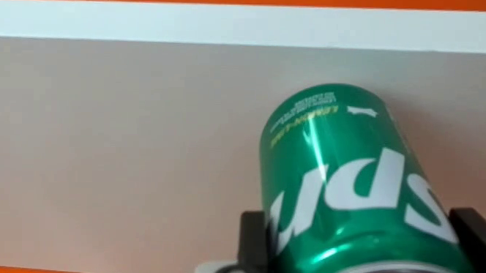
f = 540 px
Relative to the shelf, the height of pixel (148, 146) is 0.0in.
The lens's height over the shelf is 6.7in.
